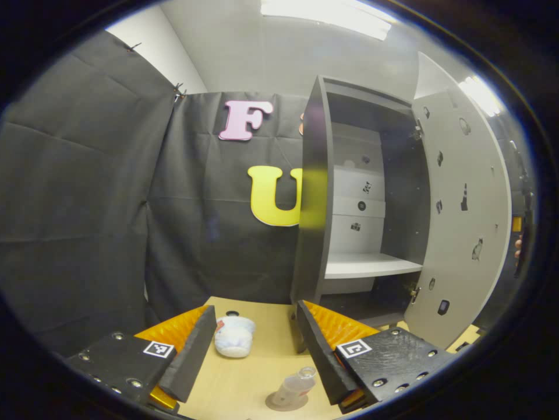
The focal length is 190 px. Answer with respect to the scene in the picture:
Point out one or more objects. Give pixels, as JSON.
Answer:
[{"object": "coaster", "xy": [273, 402]}]

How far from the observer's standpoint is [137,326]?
0.704 m

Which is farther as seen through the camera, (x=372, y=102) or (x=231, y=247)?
(x=231, y=247)

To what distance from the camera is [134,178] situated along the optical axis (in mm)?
877

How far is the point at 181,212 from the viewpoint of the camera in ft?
3.494

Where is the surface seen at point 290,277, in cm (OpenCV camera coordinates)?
(7.9, 49.0, 112.5)

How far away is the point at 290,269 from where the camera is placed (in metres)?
1.125

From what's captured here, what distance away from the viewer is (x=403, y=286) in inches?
25.32

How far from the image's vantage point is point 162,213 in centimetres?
104.7

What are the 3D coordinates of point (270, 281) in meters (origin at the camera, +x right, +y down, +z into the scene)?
(-0.048, 0.522, 1.118)

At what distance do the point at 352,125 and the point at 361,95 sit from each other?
1.167 ft

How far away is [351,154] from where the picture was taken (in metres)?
0.938

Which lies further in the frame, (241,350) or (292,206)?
(292,206)

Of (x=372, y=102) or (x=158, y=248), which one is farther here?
(x=158, y=248)

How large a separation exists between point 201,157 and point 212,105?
53.7cm

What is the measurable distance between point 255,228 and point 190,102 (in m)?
1.272

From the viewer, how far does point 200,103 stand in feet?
3.849

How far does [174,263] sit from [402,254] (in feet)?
4.358
